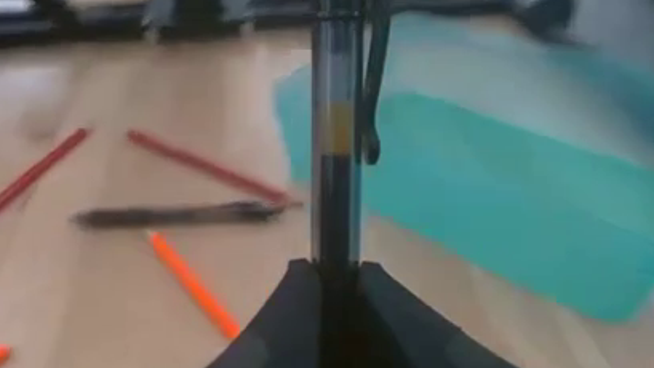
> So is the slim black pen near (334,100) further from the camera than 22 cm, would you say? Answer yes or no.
no
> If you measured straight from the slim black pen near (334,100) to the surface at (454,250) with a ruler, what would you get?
approximately 25.2 cm
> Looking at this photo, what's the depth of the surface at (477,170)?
approximately 39.3 cm
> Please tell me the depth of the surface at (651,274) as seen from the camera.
approximately 25.6 cm
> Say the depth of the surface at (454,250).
approximately 32.5 cm
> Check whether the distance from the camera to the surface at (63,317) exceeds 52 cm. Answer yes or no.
no
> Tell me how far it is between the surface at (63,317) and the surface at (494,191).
approximately 24.9 cm
